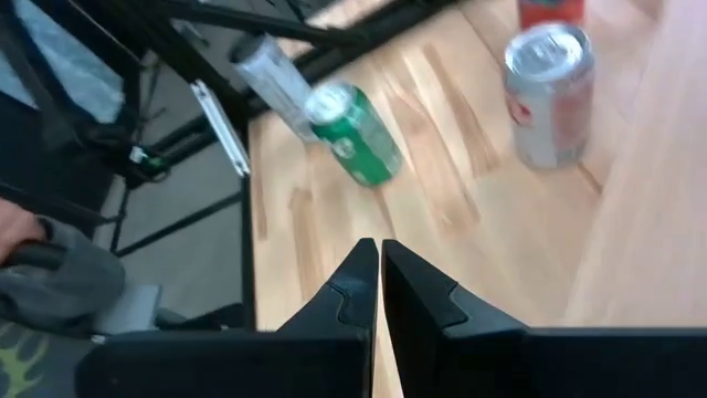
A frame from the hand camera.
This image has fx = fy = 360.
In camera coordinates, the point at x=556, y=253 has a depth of 12.0 inches.
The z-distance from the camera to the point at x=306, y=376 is 1.5 inches.
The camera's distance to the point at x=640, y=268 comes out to 6.1 inches.
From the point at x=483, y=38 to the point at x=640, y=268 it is 15.2 inches.
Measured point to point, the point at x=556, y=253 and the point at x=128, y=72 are 137.2 inches apart.
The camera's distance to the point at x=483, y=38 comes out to 18.1 inches.
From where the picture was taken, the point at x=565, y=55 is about 10.0 inches away.
